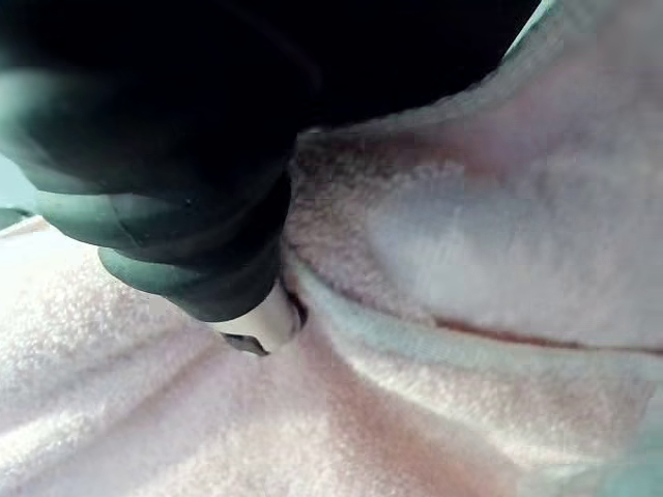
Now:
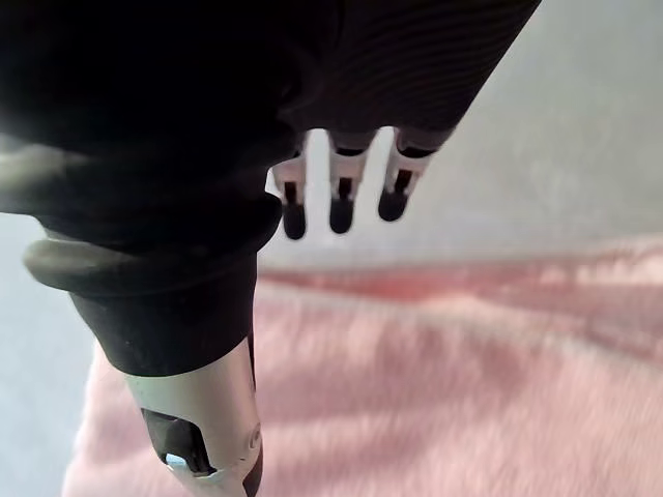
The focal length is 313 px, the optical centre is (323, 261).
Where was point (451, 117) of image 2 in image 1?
on the gripper
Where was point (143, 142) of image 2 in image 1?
on the gripper
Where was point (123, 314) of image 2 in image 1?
on the gripper
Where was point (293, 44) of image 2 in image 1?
on the gripper
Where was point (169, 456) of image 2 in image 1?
on the gripper
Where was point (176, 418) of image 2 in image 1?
on the gripper
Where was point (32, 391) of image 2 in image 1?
out of view
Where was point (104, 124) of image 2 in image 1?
on the gripper
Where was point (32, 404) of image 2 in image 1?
out of view
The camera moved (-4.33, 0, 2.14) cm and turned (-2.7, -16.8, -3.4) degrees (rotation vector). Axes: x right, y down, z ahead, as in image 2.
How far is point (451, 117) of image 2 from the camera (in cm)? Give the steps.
Same point in image 1: it moves with the camera, so can't triangulate
Depth ≈ 8.4 cm
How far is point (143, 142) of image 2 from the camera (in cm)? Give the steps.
Same point in image 1: it moves with the camera, so can't triangulate
Depth ≈ 4.5 cm
